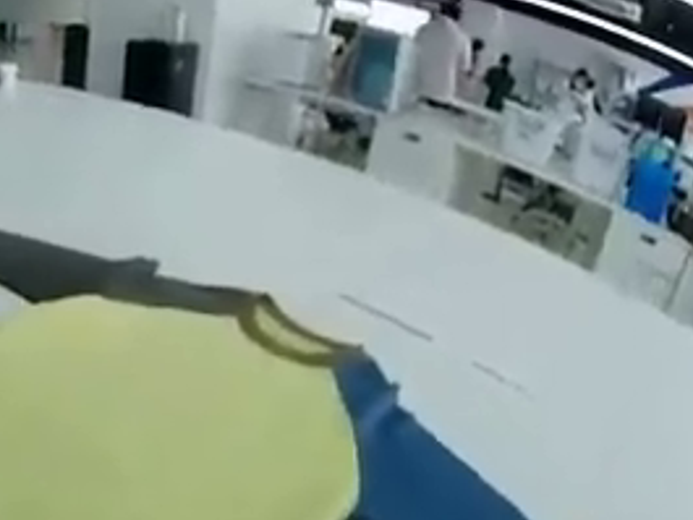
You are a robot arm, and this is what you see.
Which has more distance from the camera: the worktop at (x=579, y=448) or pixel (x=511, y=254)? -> pixel (x=511, y=254)
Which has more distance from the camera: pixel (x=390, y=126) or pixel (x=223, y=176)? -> pixel (x=390, y=126)
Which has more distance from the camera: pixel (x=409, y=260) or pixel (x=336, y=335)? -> pixel (x=409, y=260)
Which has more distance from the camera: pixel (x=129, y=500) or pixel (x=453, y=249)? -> pixel (x=453, y=249)
